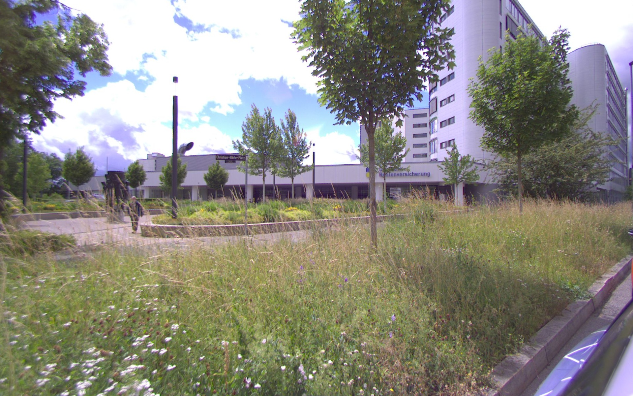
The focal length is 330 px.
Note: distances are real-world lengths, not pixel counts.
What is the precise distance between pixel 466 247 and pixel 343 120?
136 inches

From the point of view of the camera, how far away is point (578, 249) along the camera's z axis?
263 inches

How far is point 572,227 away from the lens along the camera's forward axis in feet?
25.1

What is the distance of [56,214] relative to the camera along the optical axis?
2392 centimetres

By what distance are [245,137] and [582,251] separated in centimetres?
1746

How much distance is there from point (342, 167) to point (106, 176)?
2860 centimetres

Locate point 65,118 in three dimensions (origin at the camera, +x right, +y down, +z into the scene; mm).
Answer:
(-8924, -2635, 11842)

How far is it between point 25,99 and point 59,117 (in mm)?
1057

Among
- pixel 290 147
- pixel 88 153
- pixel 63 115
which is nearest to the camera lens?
pixel 63 115

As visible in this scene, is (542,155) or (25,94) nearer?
(25,94)

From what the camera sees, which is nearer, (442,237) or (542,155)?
(442,237)

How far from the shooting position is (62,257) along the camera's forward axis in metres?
5.44

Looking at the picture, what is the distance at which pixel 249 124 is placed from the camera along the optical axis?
2059 centimetres

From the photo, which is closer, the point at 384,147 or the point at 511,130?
the point at 511,130

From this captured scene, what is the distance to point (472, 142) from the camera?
45592 mm

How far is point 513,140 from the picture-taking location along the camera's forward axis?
38.0 feet

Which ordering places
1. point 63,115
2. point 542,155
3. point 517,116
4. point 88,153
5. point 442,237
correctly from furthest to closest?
point 88,153 → point 542,155 → point 63,115 → point 517,116 → point 442,237

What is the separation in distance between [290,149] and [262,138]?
445 centimetres

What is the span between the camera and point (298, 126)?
77.6 feet

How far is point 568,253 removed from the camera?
237 inches

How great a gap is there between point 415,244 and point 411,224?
3.65ft

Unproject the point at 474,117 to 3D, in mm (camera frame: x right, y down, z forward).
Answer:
(6179, -2804, 12483)

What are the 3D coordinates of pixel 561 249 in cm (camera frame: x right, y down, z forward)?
(488, 103, 641)
